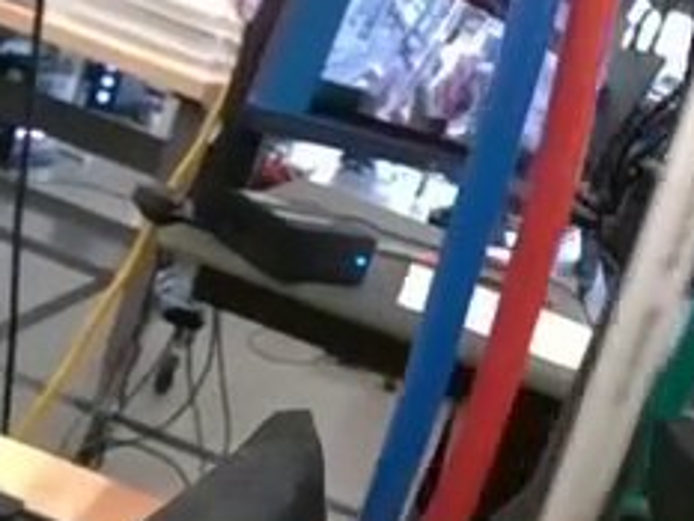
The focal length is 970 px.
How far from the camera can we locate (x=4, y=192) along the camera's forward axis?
306.4 cm

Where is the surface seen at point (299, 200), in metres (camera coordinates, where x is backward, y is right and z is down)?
(-1.033, -0.049, -0.062)

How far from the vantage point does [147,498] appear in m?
0.752

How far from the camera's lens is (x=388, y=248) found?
1.128 m

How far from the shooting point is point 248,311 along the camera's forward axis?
3.075 feet

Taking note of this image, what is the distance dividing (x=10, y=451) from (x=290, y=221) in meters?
0.327

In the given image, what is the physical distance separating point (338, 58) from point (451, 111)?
22.7 centimetres

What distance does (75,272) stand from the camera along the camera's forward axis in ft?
10.661

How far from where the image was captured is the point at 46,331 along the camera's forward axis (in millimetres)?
2953

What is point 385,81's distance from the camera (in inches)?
37.90

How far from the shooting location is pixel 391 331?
907 mm

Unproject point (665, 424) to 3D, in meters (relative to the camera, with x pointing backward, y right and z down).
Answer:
(-0.102, 0.034, 0.018)

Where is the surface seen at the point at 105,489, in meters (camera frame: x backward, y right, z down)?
(-0.743, -0.183, 0.176)

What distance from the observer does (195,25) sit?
218.4 cm
